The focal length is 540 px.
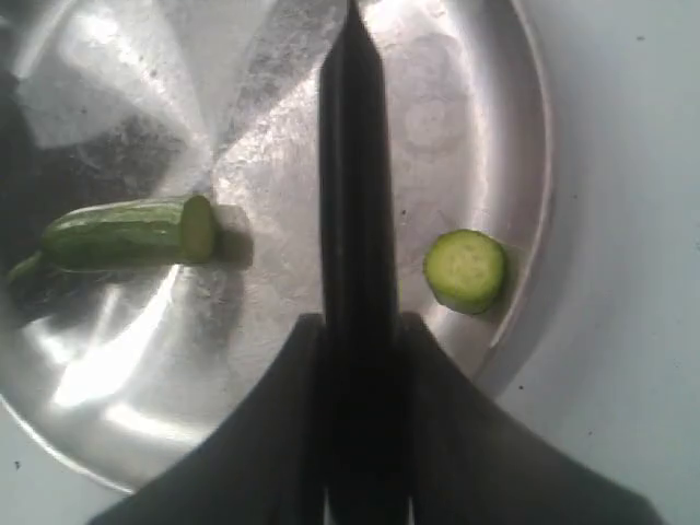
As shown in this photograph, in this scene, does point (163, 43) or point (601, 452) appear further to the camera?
point (163, 43)

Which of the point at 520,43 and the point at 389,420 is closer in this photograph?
the point at 389,420

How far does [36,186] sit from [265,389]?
0.679 feet

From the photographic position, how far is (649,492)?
0.179 metres

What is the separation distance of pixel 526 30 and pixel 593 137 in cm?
4.8

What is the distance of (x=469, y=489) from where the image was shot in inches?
2.50

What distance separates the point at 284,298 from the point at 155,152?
88 mm

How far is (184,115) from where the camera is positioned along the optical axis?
0.237m

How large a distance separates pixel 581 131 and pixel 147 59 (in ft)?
0.613

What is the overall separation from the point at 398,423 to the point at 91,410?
18.0cm

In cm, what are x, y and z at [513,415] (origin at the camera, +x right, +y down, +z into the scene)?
(5.8, 6.2, 19.2)

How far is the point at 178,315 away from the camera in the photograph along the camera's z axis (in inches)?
8.86

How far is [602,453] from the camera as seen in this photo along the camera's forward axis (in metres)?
0.184

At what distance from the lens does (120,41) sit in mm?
250

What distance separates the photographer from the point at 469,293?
0.186 m

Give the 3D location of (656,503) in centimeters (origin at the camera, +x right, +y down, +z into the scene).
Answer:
(10.1, 8.7, 17.7)

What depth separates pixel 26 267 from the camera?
0.244 meters

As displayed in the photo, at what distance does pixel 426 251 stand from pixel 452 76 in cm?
7.0

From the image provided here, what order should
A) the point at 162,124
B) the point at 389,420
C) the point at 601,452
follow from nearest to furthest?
the point at 389,420
the point at 601,452
the point at 162,124

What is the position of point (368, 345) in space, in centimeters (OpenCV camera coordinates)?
(0.4, 1.9, 9.9)

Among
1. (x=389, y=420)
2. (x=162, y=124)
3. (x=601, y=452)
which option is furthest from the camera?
(x=162, y=124)

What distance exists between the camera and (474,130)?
0.680 ft

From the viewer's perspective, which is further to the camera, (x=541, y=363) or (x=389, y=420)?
(x=541, y=363)
